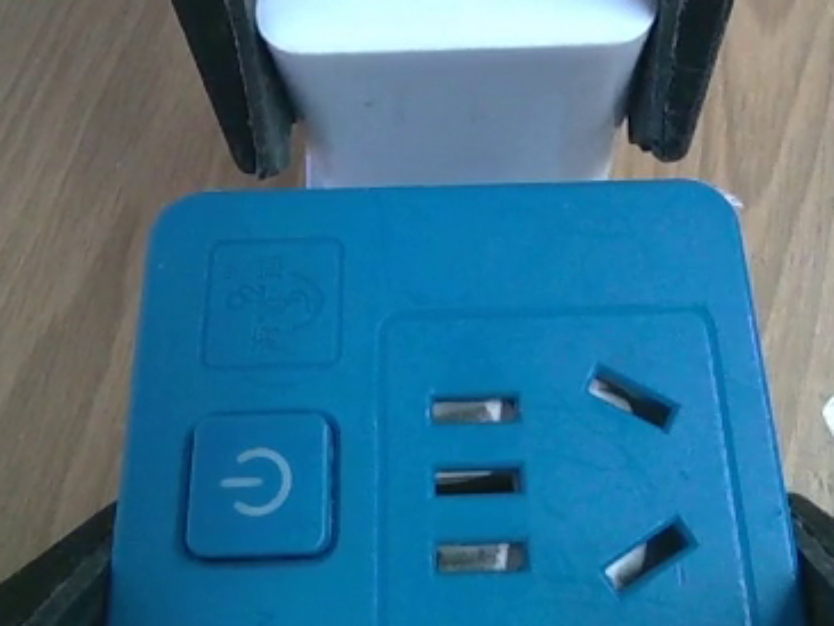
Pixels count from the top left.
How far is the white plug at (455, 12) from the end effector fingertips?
6 centimetres.
